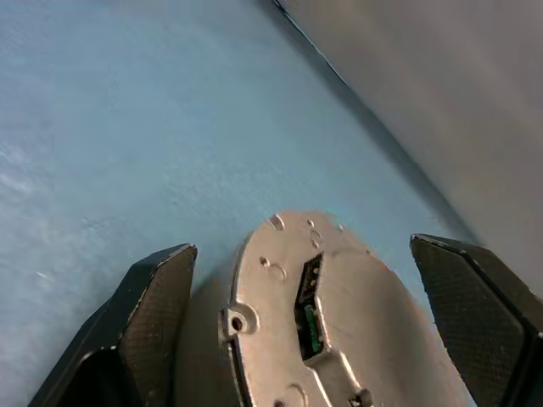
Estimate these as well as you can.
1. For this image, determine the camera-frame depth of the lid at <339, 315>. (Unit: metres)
It's roughly 0.088m from the lens.
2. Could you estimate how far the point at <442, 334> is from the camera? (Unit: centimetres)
Somewhere near 9.0cm.
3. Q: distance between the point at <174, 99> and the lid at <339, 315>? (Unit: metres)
About 0.146m.
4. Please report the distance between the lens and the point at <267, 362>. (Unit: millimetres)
Approximately 70mm.
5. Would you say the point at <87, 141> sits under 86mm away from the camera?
No.
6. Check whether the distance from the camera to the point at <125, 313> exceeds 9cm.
No.
